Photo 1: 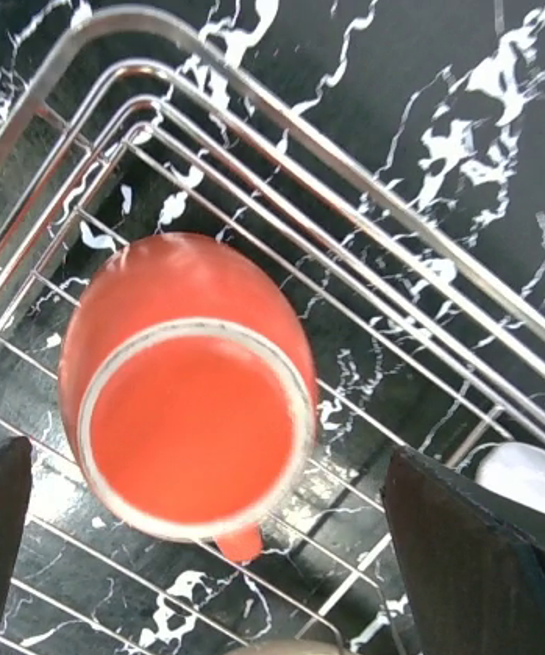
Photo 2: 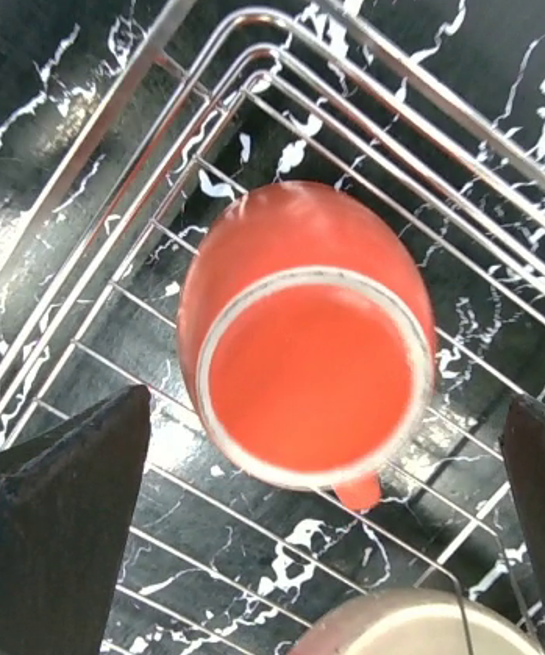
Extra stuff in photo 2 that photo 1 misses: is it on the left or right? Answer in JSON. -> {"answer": "left"}
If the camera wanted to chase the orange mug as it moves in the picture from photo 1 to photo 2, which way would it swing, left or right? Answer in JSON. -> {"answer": "right"}
